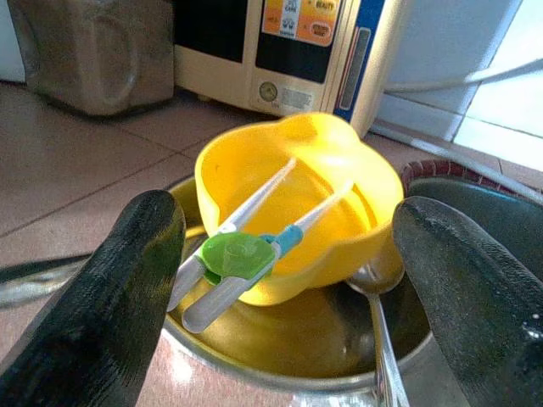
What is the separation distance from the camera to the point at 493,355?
0.065 metres

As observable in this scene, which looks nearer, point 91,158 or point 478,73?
point 91,158

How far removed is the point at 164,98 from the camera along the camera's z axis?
0.357m

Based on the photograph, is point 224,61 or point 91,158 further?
point 224,61

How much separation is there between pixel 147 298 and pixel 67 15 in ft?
0.939

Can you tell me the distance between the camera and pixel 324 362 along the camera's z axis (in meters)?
0.146

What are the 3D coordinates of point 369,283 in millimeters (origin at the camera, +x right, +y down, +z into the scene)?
(49, 40, 175)

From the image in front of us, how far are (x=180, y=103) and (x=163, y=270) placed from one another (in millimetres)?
340

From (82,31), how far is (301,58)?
0.595ft

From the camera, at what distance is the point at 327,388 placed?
0.125 metres

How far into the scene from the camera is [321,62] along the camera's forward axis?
1.004 ft

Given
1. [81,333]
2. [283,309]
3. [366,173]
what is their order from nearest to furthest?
1. [81,333]
2. [283,309]
3. [366,173]

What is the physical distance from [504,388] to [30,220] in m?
0.238

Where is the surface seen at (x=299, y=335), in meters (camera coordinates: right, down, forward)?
(0.012, 0.060, 0.158)

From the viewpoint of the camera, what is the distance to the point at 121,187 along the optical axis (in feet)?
0.807

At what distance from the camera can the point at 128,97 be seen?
12.46 inches

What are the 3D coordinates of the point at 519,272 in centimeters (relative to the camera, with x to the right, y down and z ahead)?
(4.8, 1.3, 6.7)

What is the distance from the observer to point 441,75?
16.22 inches

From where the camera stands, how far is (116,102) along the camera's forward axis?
31.0 cm

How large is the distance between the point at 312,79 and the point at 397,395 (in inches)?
10.53

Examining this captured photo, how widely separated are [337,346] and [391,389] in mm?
36

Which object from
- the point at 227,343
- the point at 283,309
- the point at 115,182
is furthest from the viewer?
the point at 115,182

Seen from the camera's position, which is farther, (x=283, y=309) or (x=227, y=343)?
(x=283, y=309)
